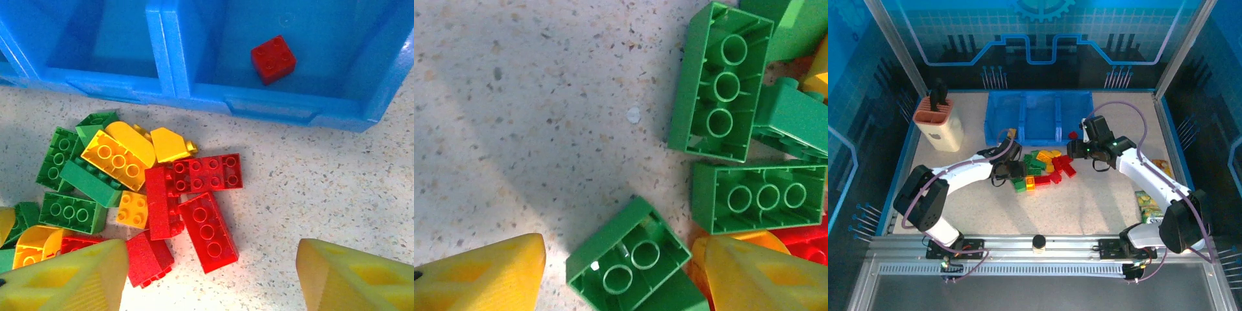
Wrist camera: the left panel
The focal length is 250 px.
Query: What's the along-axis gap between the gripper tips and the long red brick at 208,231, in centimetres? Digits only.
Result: 10.3
